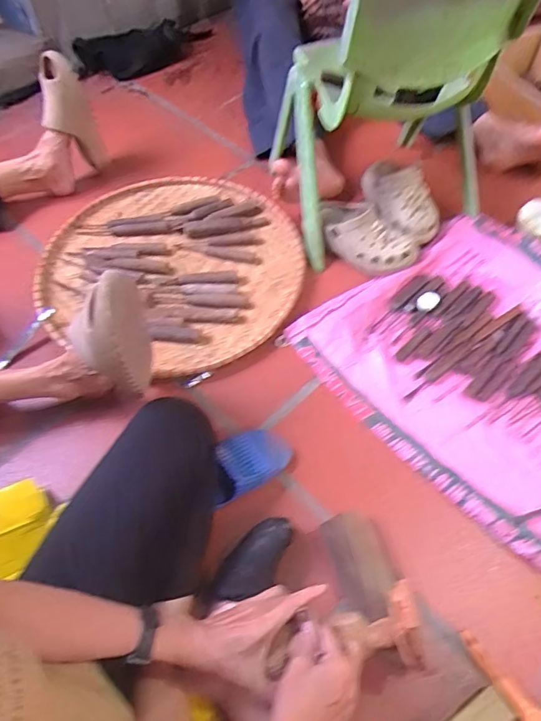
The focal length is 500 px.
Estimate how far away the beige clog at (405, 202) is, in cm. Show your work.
Edges: (419, 167), (419, 243)
Real span ≈ 15.7 cm
Span in pixels = 243 - 167 = 76 px
Distance = focal length × real span / span in pixels = 500 × 15.7 / 76 = 103.3 cm
